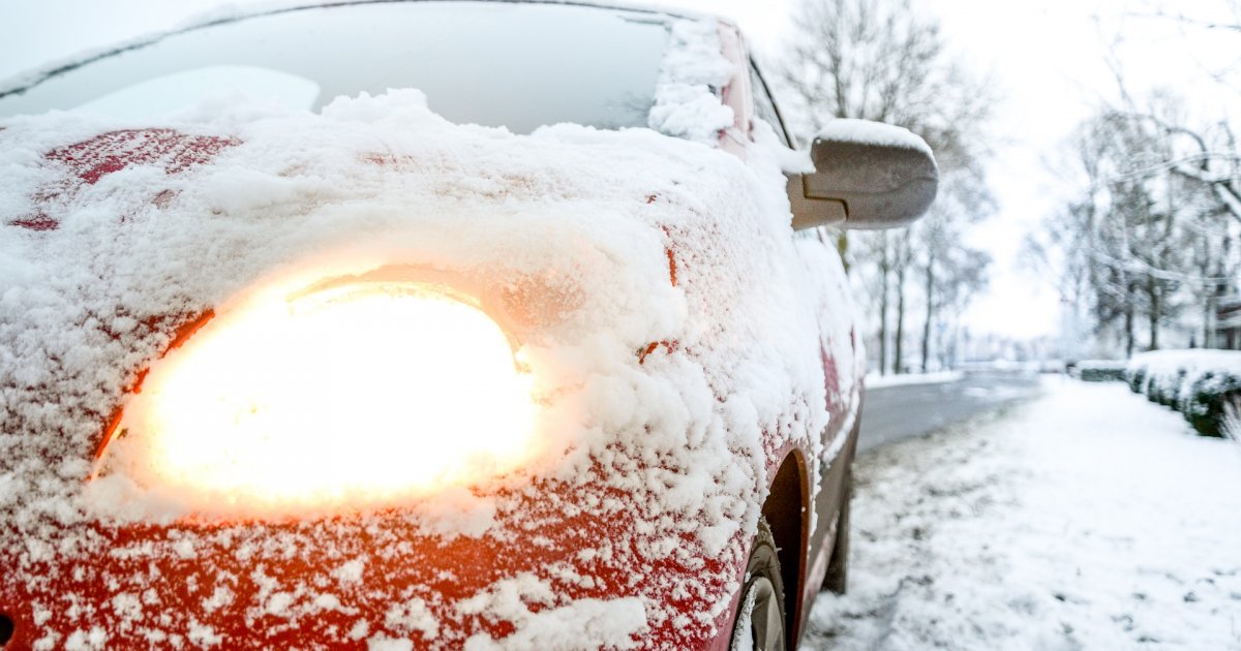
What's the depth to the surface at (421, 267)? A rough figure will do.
It's about 85 centimeters away.
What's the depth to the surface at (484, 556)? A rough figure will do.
It's about 77 centimeters away.
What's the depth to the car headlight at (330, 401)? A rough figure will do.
It's about 80 centimeters away.
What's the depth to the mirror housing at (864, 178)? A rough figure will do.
It's about 140 centimeters away.
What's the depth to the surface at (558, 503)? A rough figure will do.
It's about 80 centimeters away.
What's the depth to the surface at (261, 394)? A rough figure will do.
It's about 80 centimeters away.
